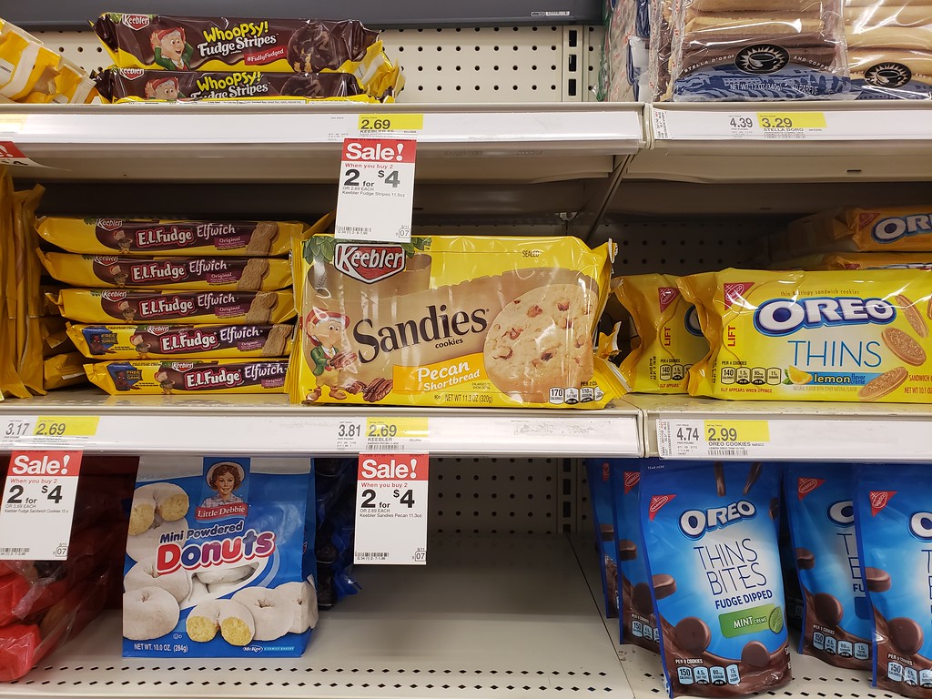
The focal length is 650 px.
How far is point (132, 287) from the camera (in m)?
0.632
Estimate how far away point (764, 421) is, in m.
0.507
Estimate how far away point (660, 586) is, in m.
0.554
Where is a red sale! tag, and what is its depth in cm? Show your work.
Position in the image: (391, 509)
Opposite edges: (389, 563), (395, 454)
Span in the image = √((395 - 389)² + (563 - 454)²) = 109 px
True span ≈ 8.5 cm
Distance from the camera = focal length × true span / span in the image = 650 × 8.5 / 109 = 50.7 cm
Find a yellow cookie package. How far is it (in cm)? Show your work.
Position in the image: (450, 321)
Opposite edges: (302, 321), (595, 321)
Span in the image = 595 - 302 = 293 px
True span ≈ 24.7 cm
Distance from the camera = focal length × true span / span in the image = 650 × 24.7 / 293 = 54.8 cm
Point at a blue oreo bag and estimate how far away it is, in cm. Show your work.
Position in the image: (828, 564)
Opposite edges: (814, 463), (844, 666)
Span in the image = √((844 - 814)² + (666 - 463)²) = 205 px
True span ≈ 18.7 cm
Distance from the camera = focal length × true span / span in the image = 650 × 18.7 / 205 = 59.3 cm
